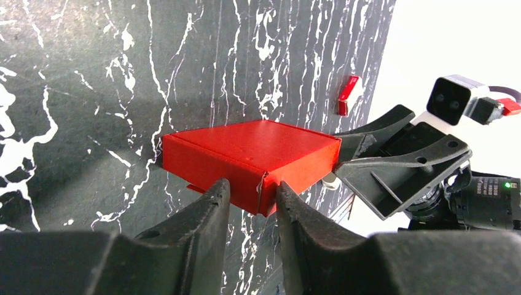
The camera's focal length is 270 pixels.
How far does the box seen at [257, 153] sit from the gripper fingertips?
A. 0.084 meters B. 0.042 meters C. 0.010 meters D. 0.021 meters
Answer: D
